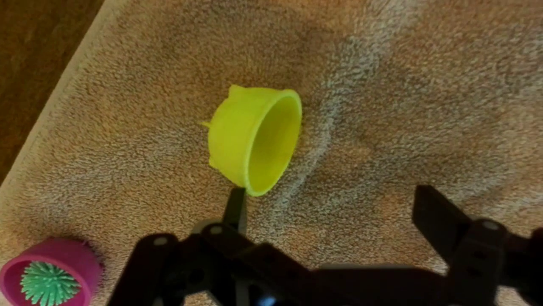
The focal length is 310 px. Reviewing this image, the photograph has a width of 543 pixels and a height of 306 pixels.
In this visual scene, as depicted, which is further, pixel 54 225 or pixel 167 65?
pixel 54 225

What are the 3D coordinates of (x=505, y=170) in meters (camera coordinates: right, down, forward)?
(0.151, 0.010, 0.204)

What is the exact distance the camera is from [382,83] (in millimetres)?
184

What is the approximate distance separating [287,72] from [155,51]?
0.257 feet

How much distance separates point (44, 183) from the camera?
218 millimetres

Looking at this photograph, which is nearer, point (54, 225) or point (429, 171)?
point (429, 171)

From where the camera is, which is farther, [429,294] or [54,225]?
[54,225]

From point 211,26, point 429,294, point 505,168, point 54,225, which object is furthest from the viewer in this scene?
point 54,225

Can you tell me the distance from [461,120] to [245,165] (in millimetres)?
139

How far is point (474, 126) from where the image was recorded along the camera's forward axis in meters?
0.19

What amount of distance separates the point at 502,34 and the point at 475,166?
3.16 inches

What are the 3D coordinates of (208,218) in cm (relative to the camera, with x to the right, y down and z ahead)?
(-4.8, 4.5, 22.6)

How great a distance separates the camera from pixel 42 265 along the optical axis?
211mm

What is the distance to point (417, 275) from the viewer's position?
93 mm

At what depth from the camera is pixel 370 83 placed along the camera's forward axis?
7.26 inches

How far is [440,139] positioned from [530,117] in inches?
2.04

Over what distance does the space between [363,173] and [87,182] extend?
19.0cm

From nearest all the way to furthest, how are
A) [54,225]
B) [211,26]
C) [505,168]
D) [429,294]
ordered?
[429,294]
[211,26]
[505,168]
[54,225]

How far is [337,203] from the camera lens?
8.64 inches

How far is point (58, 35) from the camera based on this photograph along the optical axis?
0.602 ft

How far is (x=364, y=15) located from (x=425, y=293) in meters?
0.14

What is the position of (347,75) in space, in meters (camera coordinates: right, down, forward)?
(0.043, -0.047, 0.183)

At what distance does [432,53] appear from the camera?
0.18 meters
